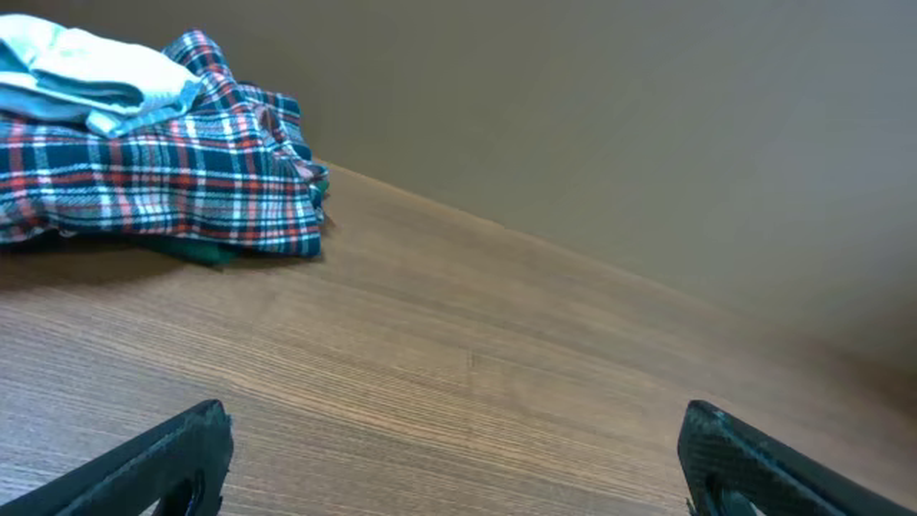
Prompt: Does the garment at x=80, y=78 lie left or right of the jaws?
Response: Pretty sure it's left.

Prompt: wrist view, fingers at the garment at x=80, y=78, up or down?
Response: Go up.

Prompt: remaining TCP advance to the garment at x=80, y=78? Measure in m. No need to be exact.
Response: Roughly 0.26 m.

